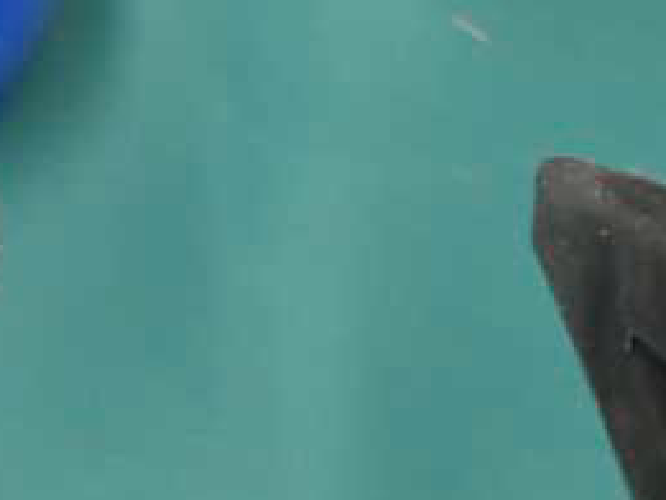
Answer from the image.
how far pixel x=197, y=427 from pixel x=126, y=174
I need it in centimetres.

approx. 4 cm

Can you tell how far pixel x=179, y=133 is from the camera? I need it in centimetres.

approx. 27 cm

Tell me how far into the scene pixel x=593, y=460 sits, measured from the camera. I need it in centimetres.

approx. 27 cm

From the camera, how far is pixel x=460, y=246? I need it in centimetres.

approx. 28 cm

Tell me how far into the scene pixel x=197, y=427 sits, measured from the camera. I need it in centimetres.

approx. 26 cm

